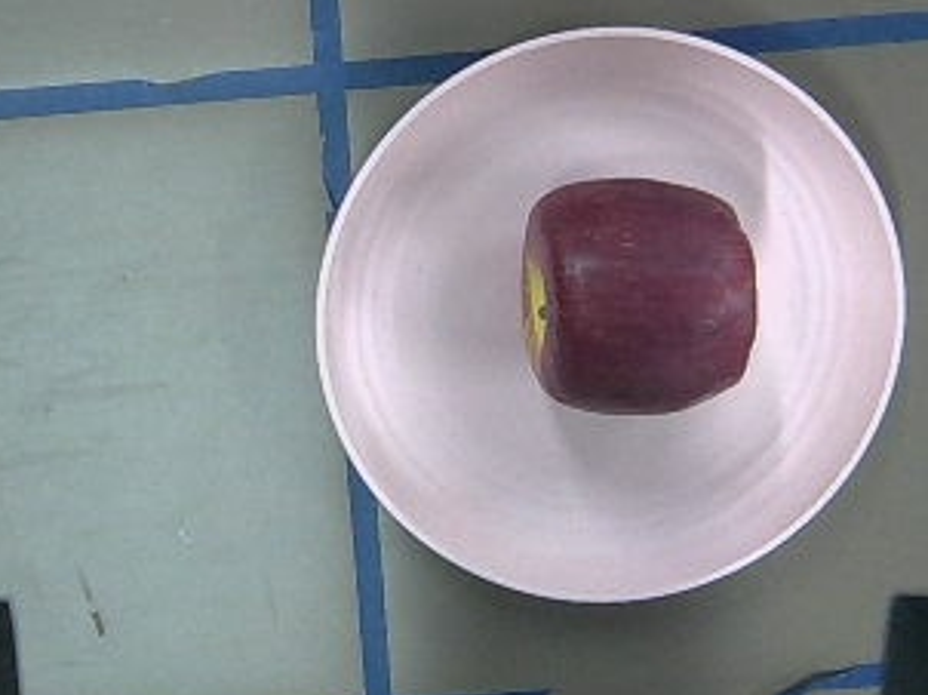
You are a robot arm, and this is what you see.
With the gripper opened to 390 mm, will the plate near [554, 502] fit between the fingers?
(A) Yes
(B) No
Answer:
A
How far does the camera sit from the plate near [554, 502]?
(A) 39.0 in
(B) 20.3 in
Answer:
B
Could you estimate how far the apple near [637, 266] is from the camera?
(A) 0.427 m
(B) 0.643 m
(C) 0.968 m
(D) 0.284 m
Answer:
A
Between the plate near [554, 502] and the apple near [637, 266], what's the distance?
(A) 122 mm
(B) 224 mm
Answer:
A
